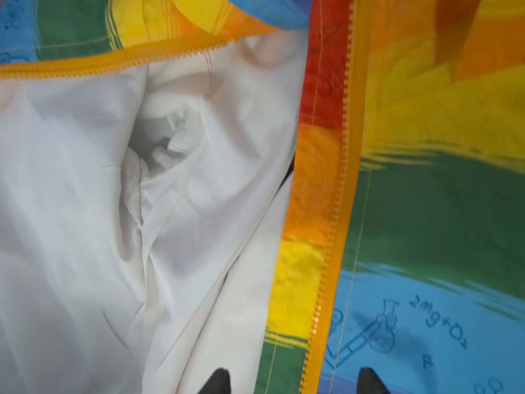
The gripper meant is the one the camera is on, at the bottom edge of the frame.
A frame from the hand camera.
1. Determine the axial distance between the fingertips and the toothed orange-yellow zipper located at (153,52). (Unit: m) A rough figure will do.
Roughly 0.12 m
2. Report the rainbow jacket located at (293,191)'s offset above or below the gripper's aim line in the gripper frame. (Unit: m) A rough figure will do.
Up by 0.04 m
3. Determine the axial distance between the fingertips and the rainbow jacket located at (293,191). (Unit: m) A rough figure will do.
Roughly 0.07 m
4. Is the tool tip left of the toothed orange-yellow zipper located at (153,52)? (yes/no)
No
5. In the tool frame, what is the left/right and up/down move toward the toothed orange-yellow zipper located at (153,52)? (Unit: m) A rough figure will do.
Left by 0.08 m, then up by 0.10 m
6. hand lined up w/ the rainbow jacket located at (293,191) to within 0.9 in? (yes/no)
No
